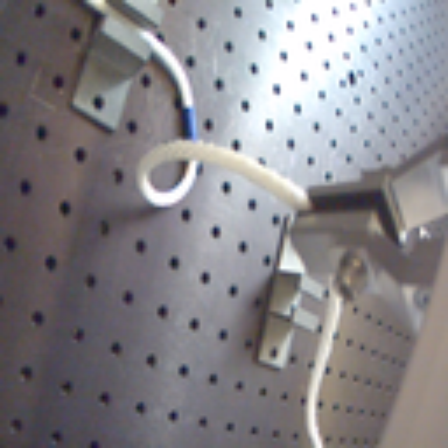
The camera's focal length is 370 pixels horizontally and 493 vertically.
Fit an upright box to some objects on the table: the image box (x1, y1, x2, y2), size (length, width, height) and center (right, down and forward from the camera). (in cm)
1. gray metal bracket: [259, 231, 326, 368], [7.7, 3.7, 2.9], [5.5, 4.7, 27.4] cm

